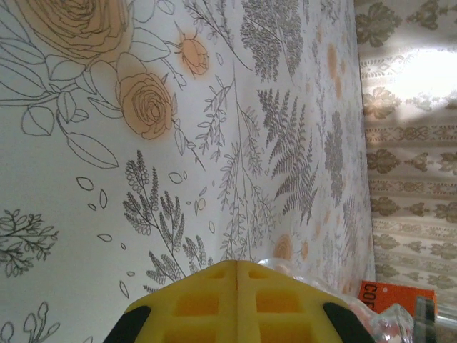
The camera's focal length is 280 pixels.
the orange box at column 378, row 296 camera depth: 554 millimetres.
